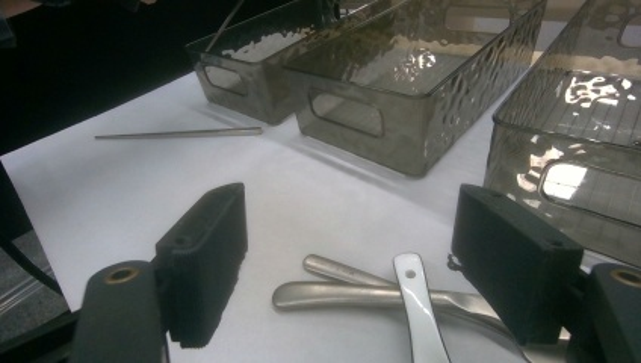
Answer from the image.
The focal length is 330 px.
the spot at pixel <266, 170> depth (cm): 32
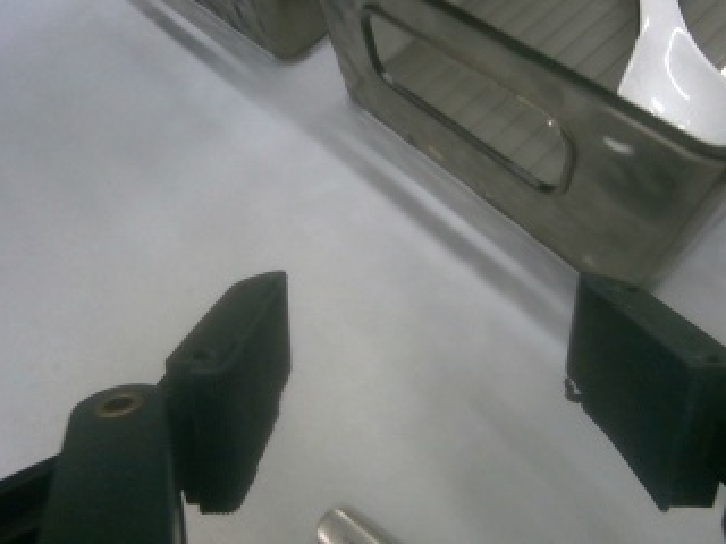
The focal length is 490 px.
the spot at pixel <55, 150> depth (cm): 25
